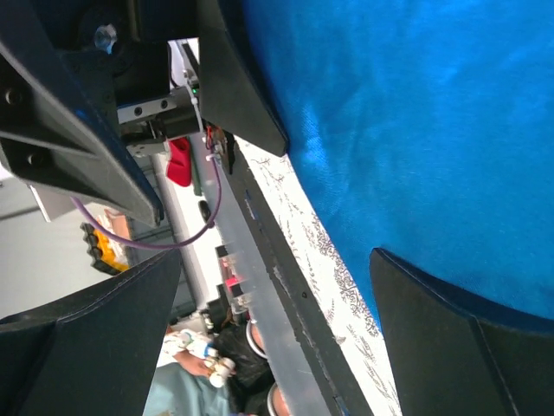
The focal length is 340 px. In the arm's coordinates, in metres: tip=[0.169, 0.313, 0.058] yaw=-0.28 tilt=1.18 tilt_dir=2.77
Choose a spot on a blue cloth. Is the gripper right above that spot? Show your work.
Blue cloth: pixel (414, 104)
Going straight down, the gripper lands at: (355, 228)
Offset right in the picture ≈ 0.014 m
Offset up in the picture ≈ 0.070 m
Picture right, in the arm's axes = (cos(yaw), sin(yaw)) = (cos(-0.28), sin(-0.28)) = (0.961, -0.276)
Picture up, in the arm's axes = (-sin(yaw), cos(yaw)) = (0.276, 0.961)
Move = offset right · picture right + offset up · picture up = 0.014 · (0.961, -0.276) + 0.070 · (0.276, 0.961) = (0.033, 0.063) m
Goal = tip + move = (0.169, 0.313) + (0.033, 0.063) = (0.202, 0.376) m
Distance to move = √(0.033² + 0.063²) = 0.071 m
Lined up (within 0.02 m)? 0.071 ≥ 0.02, so no
